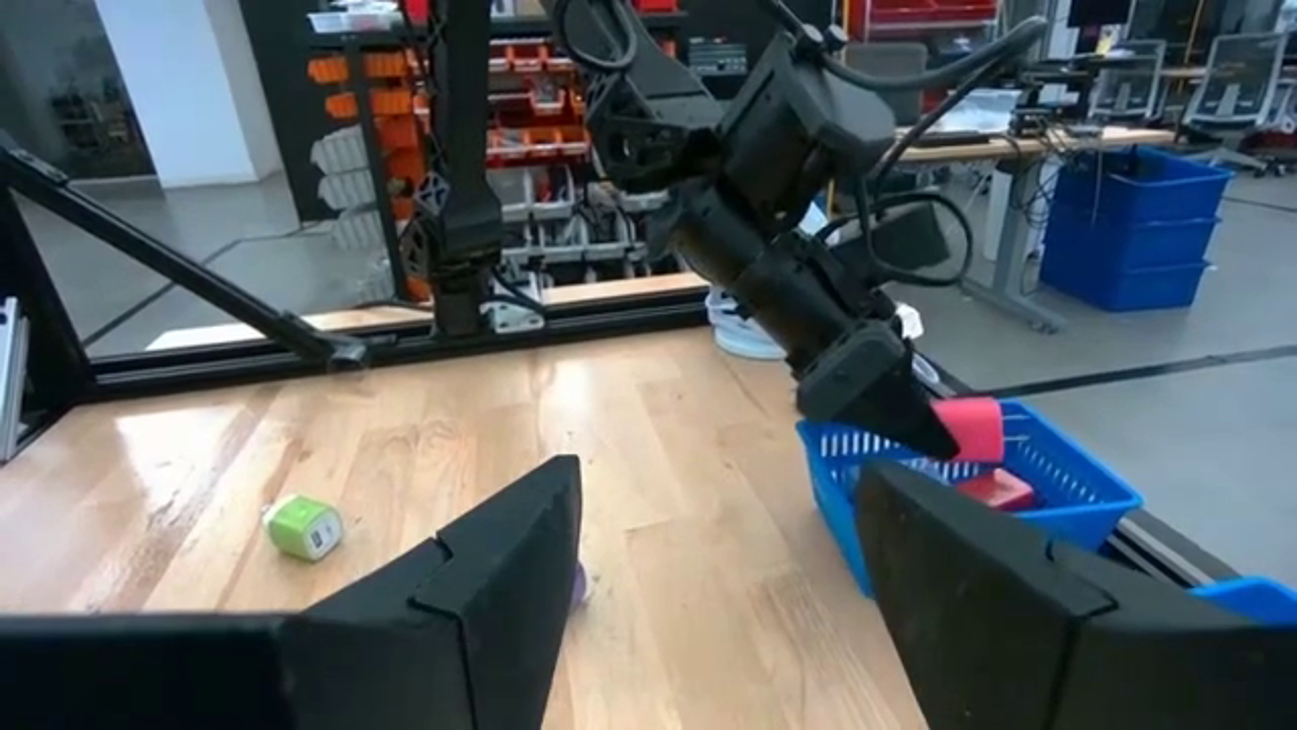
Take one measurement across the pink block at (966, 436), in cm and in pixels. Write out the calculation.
True size: about 3.6 cm
Opposite edges: (966, 398), (966, 461)
Apparent size = 461 - 398 = 63 px
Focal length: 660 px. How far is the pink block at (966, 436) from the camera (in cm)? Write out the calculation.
Depth = focal length * true size / apparent size = 660 * 3.6 / 63 = 37.7 cm
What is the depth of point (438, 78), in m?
0.53
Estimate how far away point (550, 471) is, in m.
0.10
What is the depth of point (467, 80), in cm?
53.4
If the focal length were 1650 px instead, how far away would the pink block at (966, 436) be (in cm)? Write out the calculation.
Depth = focal length * true size / apparent size = 1650 * 3.6 / 63 = 94.3 cm
